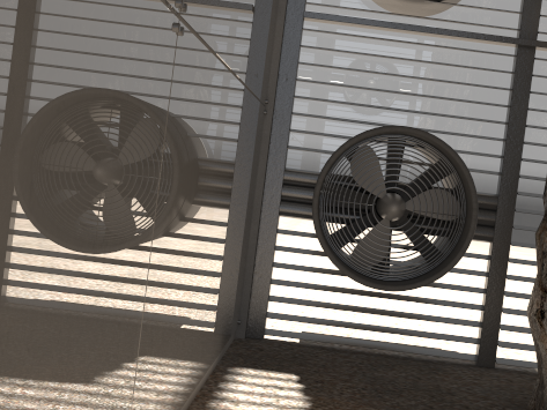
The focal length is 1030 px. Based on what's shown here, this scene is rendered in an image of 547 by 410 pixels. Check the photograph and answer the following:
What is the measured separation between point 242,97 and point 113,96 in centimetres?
465

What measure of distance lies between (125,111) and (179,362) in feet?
9.67

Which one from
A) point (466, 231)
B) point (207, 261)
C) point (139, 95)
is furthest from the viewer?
point (466, 231)

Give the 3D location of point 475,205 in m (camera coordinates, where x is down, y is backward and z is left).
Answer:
(0.00, -9.77, -1.95)

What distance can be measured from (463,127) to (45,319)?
27.8 ft

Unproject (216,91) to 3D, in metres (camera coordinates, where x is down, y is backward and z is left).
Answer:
(-0.75, -6.85, 0.37)

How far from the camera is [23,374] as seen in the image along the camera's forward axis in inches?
125

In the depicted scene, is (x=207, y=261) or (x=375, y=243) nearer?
(x=207, y=261)

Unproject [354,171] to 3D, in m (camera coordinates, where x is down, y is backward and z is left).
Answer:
(-0.34, -10.39, -0.82)

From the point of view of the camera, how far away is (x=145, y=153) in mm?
4650

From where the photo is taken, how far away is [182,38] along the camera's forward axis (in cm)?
524

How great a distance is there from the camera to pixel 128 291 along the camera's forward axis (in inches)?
185

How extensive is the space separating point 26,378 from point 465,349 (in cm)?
865

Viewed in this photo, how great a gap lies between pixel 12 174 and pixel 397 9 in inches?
352

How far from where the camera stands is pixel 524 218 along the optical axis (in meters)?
11.2

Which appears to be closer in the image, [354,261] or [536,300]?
[536,300]

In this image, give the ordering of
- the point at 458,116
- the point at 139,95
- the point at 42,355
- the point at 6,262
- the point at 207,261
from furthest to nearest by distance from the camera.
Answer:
the point at 458,116 → the point at 207,261 → the point at 139,95 → the point at 42,355 → the point at 6,262

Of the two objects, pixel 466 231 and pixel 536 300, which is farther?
pixel 466 231

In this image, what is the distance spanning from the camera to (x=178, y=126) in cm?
548

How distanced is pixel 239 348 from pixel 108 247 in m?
6.60

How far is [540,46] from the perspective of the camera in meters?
10.9

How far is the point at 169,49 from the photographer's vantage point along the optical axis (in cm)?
492

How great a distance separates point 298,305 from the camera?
1140cm
